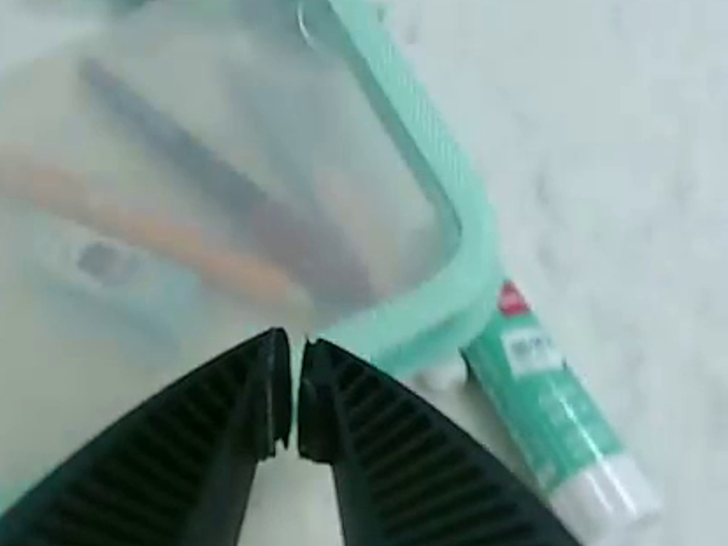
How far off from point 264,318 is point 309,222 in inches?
1.32

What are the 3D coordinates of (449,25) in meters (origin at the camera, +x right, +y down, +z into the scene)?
(0.029, -0.085, 0.267)

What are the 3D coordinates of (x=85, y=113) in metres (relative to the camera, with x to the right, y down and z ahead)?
(-0.096, -0.055, 0.267)

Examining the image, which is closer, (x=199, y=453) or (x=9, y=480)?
(x=199, y=453)

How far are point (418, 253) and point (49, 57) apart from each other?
0.530ft

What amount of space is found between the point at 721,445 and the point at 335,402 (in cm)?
11.3

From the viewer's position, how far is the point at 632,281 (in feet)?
0.695

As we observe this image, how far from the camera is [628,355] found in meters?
0.202

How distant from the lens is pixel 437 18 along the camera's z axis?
0.270m

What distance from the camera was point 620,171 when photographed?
230mm

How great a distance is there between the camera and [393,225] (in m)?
0.230

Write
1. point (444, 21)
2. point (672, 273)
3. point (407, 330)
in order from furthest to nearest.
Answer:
point (444, 21) > point (672, 273) > point (407, 330)

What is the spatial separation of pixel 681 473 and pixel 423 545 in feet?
0.387

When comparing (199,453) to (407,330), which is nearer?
(199,453)

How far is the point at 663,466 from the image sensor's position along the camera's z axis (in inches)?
7.36

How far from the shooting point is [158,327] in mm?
220

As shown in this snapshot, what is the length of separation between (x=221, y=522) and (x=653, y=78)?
19.9cm

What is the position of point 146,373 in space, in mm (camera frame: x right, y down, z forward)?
(-59, 27, 214)

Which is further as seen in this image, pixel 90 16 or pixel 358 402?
pixel 90 16

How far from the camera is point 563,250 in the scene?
0.719 ft

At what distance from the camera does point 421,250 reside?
0.224m

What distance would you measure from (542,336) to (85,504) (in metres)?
0.125

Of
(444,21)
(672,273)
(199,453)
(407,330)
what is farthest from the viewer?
(444,21)
